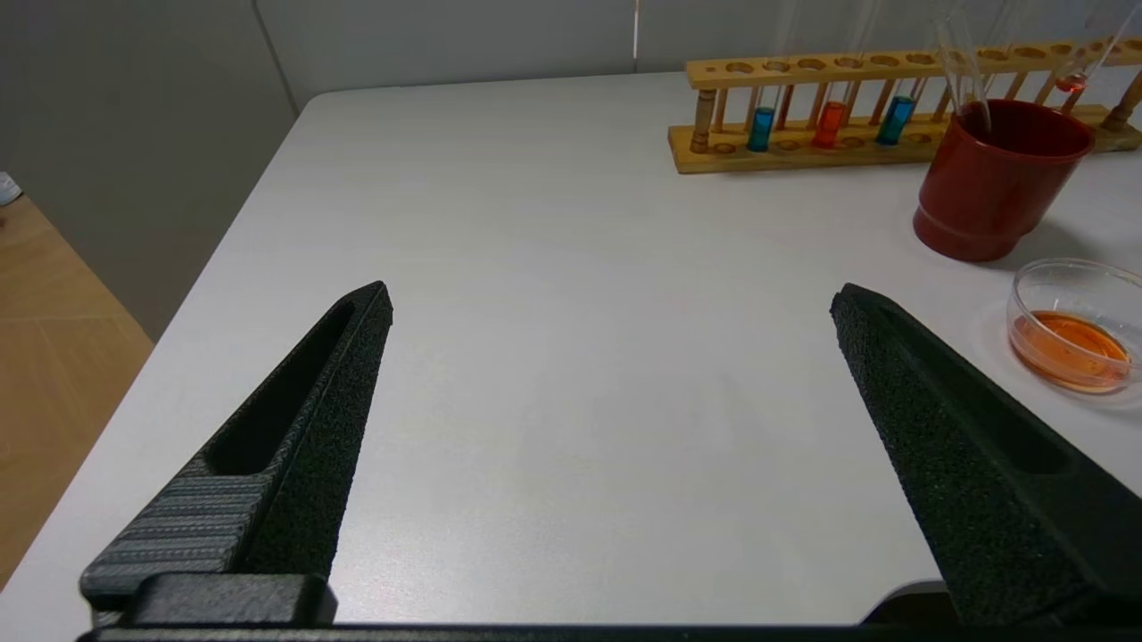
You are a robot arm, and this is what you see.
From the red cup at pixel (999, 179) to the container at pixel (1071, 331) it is 89 millimetres.
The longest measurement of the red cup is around 97 millimetres.
